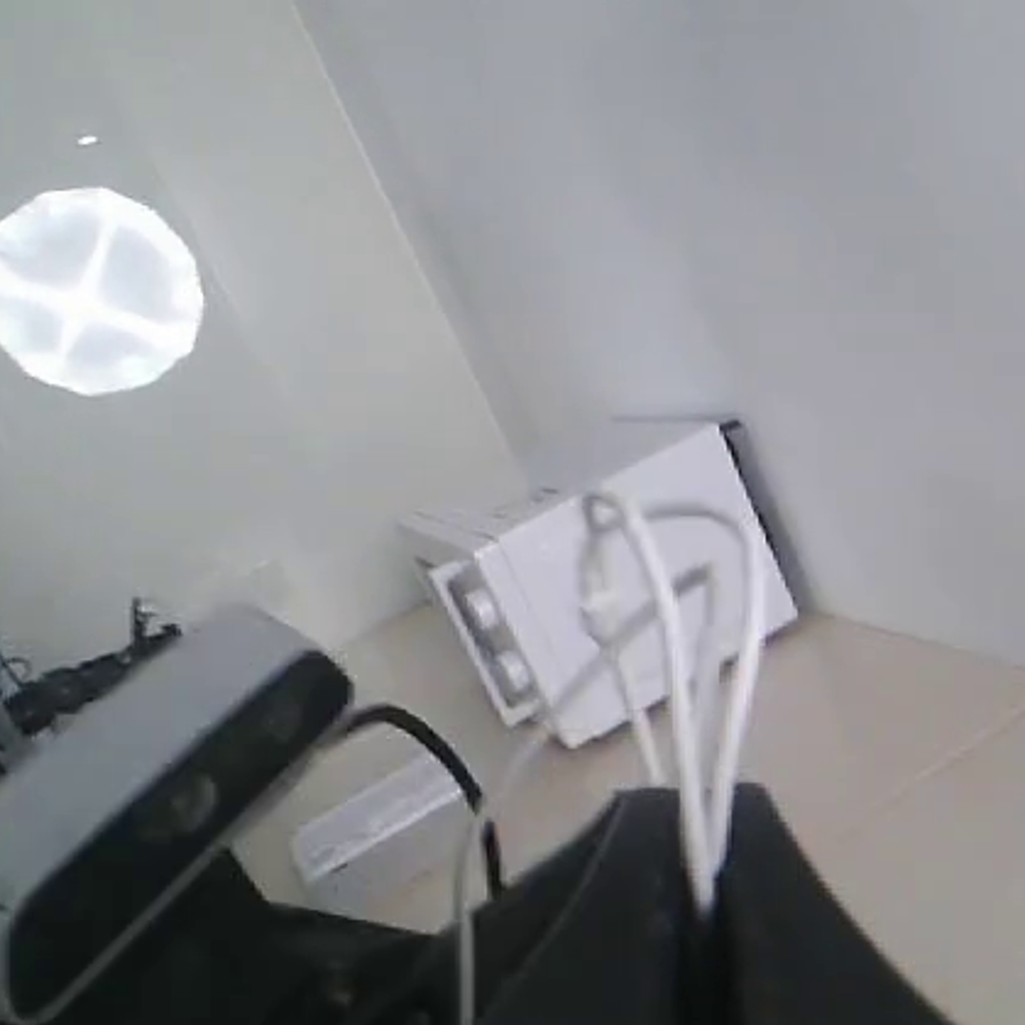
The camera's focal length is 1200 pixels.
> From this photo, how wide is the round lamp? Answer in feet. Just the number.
1.1
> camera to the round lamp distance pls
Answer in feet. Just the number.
6.4
